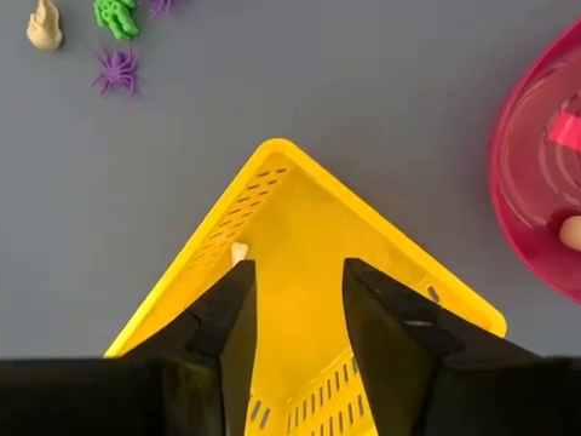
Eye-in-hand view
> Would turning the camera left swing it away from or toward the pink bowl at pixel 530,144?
away from
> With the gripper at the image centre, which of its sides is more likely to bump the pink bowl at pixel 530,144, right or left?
right
